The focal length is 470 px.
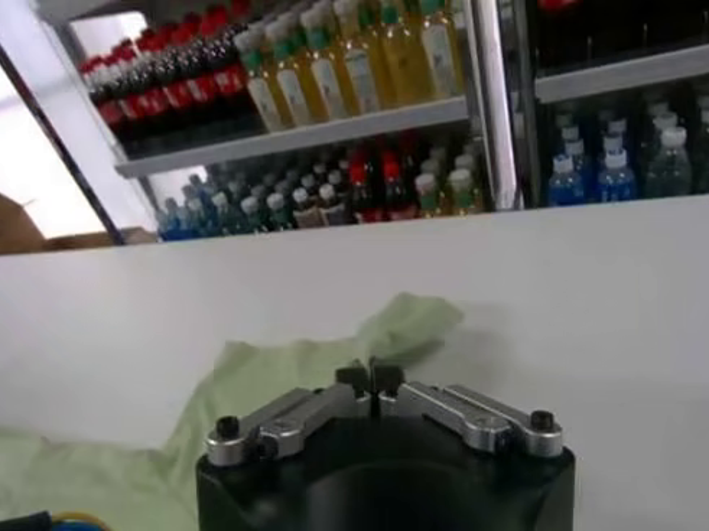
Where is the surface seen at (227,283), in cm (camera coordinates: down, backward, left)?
(1.4, -37.8, 10.1)

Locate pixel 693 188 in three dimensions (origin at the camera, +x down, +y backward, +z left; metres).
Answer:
(-0.130, -0.784, -0.570)

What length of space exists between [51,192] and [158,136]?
1.57m

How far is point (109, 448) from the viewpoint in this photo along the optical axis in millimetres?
266

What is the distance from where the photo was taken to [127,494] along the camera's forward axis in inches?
9.40

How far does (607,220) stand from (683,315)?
0.09 m

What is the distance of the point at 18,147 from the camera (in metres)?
2.18

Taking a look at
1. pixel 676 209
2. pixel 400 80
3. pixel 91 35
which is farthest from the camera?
pixel 91 35

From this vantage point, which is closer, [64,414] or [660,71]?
[64,414]

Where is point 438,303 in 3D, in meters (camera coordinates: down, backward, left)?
(0.021, -0.264, -0.047)

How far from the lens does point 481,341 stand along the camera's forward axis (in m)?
0.25

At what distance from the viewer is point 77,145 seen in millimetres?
2064

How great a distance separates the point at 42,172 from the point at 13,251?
1.358 ft

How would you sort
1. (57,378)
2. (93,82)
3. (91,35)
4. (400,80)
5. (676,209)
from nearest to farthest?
(676,209) → (57,378) → (400,80) → (93,82) → (91,35)

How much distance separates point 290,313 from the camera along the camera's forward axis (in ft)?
1.05

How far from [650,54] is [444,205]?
1.358 ft

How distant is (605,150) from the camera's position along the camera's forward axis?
0.82 metres

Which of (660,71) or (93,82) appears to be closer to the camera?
(660,71)

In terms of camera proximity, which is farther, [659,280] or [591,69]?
[591,69]

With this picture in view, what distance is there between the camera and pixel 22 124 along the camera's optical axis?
2.08m

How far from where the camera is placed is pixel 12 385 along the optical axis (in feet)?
1.16

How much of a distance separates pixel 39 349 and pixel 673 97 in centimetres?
103.2

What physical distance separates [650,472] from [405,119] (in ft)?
2.48
